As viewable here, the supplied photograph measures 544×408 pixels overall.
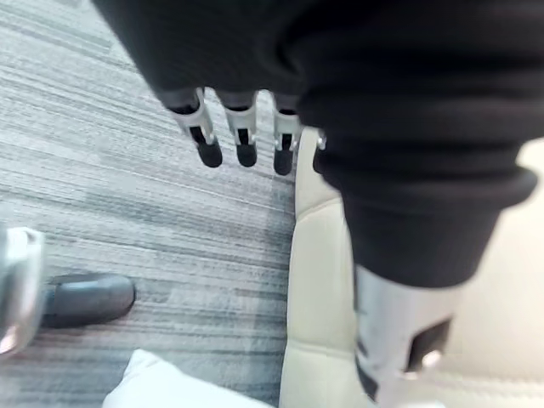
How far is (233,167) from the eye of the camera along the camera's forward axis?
0.517 meters

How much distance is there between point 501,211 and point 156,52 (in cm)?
8.6

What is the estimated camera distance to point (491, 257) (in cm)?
15.9

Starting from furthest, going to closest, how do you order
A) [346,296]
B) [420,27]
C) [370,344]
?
[346,296] → [370,344] → [420,27]

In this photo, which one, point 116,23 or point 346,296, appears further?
point 346,296

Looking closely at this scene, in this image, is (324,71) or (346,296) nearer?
(324,71)

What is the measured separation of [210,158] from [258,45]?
0.164 m

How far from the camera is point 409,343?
0.083 metres

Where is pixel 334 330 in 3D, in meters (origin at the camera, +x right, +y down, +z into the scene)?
(0.067, 0.142, 0.310)

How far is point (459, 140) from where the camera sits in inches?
1.69

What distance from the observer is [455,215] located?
0.165 ft

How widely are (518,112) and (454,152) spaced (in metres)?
0.010

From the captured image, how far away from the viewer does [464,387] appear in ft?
0.503

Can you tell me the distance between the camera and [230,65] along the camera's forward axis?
0.062 m

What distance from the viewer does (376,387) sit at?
0.117 meters

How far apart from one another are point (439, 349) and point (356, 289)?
0.168ft

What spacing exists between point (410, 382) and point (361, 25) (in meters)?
0.217

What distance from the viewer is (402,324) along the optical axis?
77 mm

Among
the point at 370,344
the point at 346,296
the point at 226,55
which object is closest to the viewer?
the point at 226,55

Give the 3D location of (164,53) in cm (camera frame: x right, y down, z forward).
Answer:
(-2.8, -3.9, 6.3)

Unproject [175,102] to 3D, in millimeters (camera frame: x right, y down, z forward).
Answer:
(-47, -50, 117)
